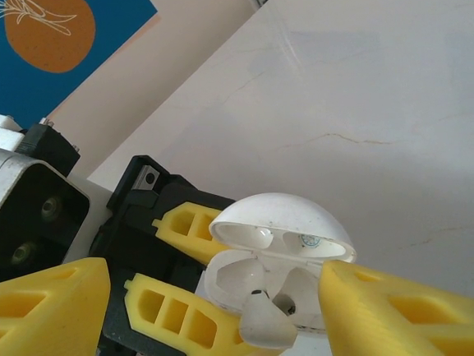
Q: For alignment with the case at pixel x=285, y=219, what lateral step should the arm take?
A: right: 2.2 centimetres
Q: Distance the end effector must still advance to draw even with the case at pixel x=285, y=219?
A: 1.1 centimetres
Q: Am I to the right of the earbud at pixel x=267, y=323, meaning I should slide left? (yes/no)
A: no
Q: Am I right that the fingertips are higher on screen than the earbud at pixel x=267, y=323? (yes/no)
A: yes
